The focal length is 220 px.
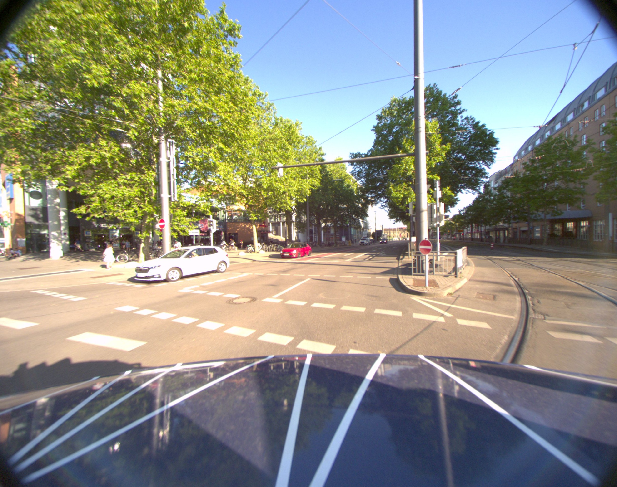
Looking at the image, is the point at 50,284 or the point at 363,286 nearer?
the point at 363,286

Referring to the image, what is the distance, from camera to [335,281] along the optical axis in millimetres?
9020

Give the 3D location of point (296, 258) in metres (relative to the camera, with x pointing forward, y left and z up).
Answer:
(20.02, 1.26, -1.19)

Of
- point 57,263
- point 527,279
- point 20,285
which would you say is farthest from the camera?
point 57,263

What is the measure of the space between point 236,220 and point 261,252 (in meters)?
35.2

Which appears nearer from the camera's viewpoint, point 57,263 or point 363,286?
point 363,286

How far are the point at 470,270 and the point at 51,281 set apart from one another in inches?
817

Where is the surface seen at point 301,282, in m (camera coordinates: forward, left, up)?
(8.53, 0.35, -1.44)

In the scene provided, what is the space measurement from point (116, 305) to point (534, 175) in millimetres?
35252

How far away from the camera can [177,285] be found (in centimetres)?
900

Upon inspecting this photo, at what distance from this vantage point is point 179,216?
1461 cm

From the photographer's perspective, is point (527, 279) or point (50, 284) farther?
point (50, 284)

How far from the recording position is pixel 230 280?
977 centimetres

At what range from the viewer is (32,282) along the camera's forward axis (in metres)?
10.4

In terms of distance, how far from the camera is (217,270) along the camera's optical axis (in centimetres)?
1106

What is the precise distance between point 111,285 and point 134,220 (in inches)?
249

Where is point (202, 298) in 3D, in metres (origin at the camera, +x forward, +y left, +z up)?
(6.61, 3.26, -1.59)

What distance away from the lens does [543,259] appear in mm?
16701

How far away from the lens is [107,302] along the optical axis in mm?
6486

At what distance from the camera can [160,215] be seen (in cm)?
1337

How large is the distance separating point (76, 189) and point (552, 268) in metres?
27.6

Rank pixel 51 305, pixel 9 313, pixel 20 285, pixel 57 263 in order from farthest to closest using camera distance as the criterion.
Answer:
pixel 57 263 > pixel 20 285 > pixel 51 305 > pixel 9 313

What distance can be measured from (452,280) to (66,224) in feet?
135
